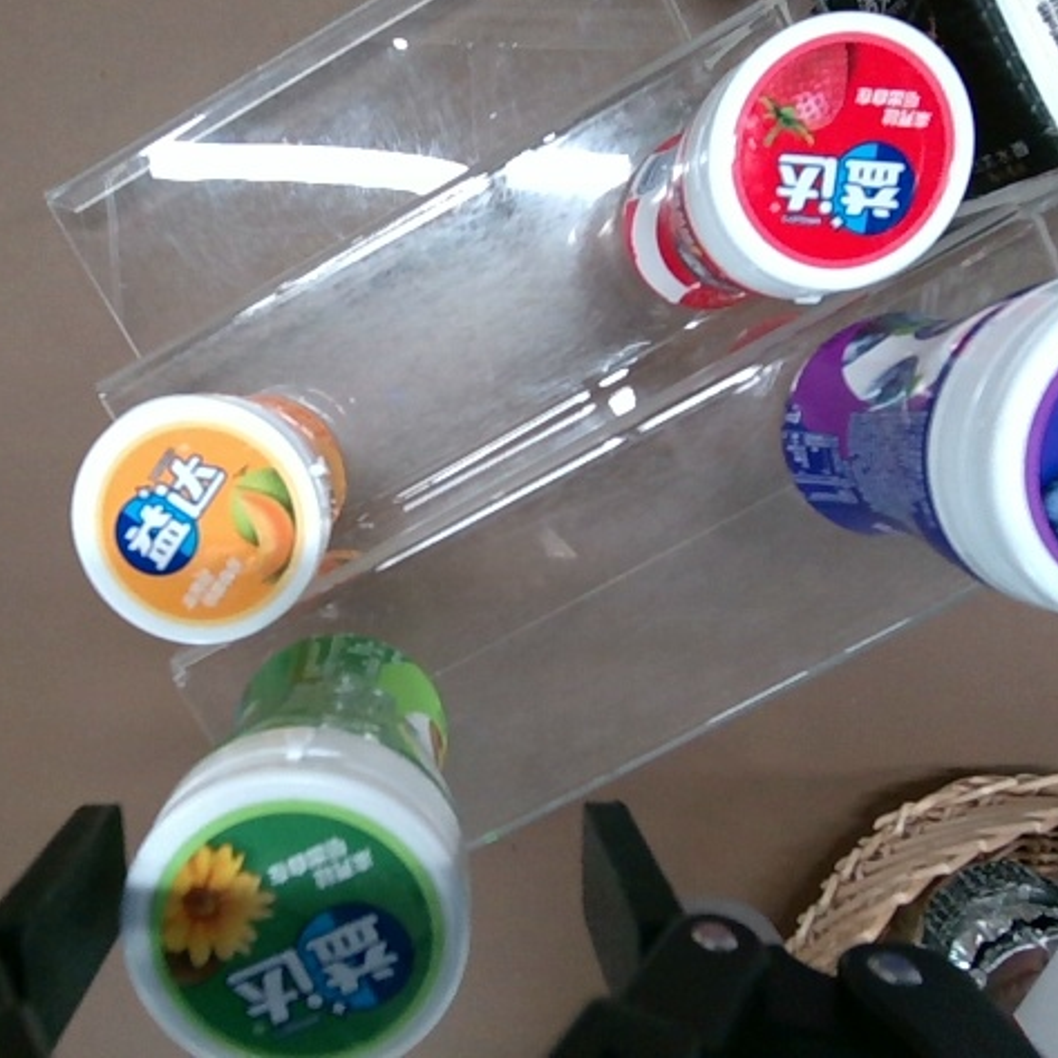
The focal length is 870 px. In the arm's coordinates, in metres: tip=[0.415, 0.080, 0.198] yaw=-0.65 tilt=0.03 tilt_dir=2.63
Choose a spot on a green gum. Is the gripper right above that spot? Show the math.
Green gum: pixel (298, 902)
Going straight down, the gripper lands at: (360, 818)
Offset right in the image ~ -0.007 m
Offset up in the image ~ 0.000 m
Image right, in the arm's axes = (cos(yaw), sin(yaw)) = (cos(-0.65), sin(-0.65)) = (0.796, -0.605)
Image up, in the arm's axes = (-sin(yaw), cos(yaw)) = (0.605, 0.796)
Move = offset right * image right + offset up * image up = -0.007 * (0.796, -0.605) + 0.000 * (0.605, 0.796) = (-0.006, 0.004) m
Target = tip + move = (0.415, 0.080) + (-0.006, 0.004) = (0.409, 0.084) m
Distance to move = sqrt((-0.006)**2 + 0.004**2) = 0.007 m
Lined up (within 0.02 m)? 0.007 < 0.02, so yes
